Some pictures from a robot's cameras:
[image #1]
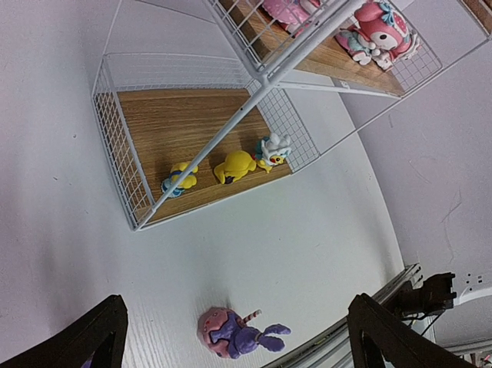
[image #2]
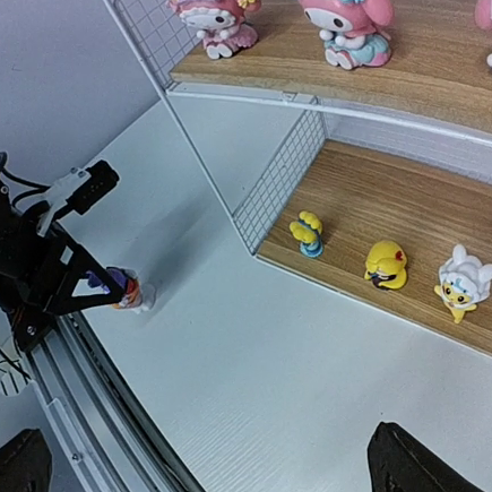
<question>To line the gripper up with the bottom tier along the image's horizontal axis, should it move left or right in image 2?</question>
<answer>right</answer>
